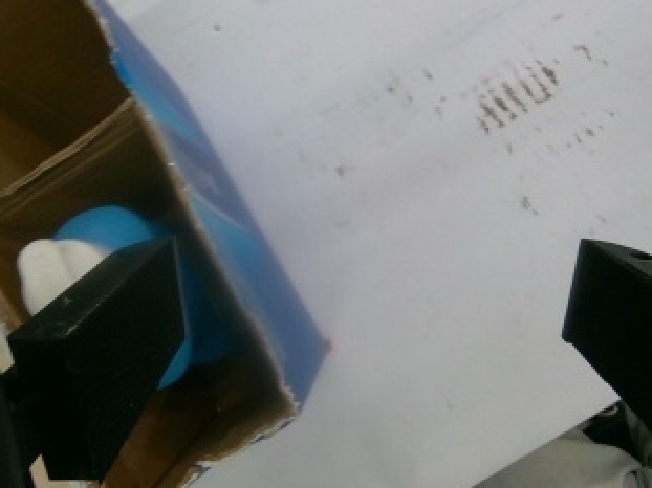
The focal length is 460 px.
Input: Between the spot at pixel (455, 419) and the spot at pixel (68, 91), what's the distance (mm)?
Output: 364
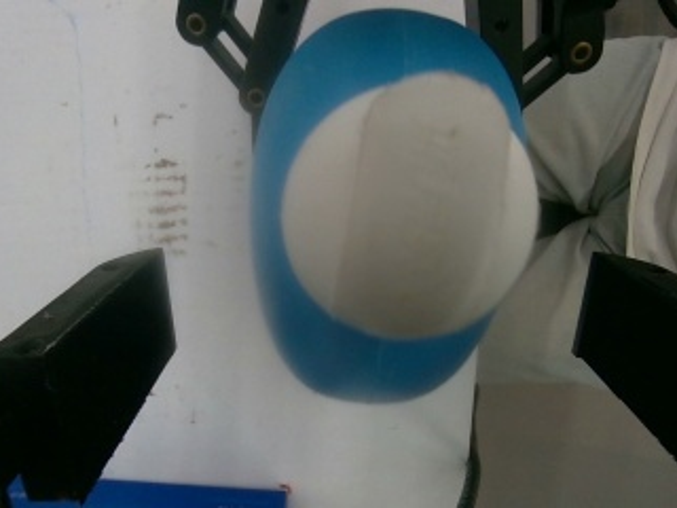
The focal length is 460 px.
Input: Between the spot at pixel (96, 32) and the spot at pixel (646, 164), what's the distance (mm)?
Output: 474
